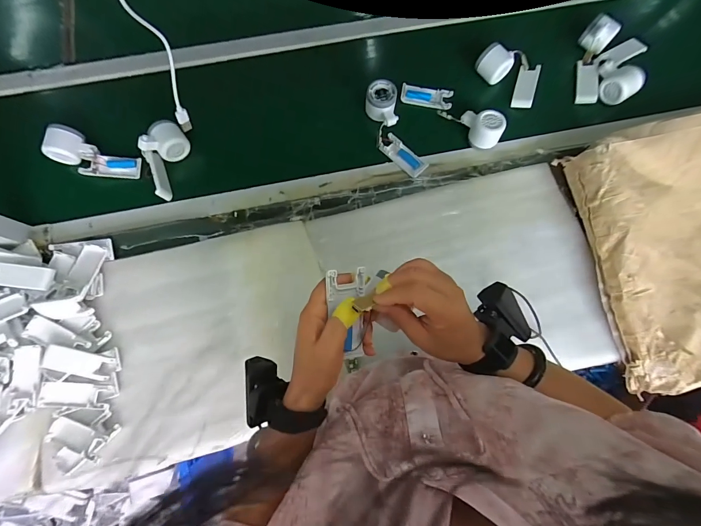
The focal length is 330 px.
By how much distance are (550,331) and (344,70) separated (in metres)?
0.66

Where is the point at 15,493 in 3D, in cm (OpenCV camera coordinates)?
(-51.6, 35.5, 50.9)

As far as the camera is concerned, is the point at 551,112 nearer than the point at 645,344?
No

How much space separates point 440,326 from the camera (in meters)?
0.29

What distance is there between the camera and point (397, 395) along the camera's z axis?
1.050 feet

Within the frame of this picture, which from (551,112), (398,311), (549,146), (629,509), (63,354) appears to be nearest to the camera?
(629,509)

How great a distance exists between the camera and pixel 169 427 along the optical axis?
0.55 meters

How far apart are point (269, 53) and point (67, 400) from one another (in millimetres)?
741

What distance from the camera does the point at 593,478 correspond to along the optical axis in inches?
8.24

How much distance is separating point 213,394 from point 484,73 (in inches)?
31.31

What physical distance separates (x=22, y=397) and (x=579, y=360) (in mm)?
931

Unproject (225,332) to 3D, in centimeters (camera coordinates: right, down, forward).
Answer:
(-22.3, 12.4, 59.2)

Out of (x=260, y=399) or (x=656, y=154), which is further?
(x=656, y=154)

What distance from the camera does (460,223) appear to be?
637 millimetres

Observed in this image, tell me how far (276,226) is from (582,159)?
0.56m

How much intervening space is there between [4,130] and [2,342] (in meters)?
0.51

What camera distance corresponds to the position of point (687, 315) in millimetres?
570

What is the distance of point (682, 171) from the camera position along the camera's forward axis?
0.62 m

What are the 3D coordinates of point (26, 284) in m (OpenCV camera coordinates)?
(-0.540, 0.036, 0.556)

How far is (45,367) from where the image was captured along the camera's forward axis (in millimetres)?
532

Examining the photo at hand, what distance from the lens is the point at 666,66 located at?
109.4cm

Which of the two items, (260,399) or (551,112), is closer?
(260,399)

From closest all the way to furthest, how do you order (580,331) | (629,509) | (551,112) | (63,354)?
(629,509), (63,354), (580,331), (551,112)
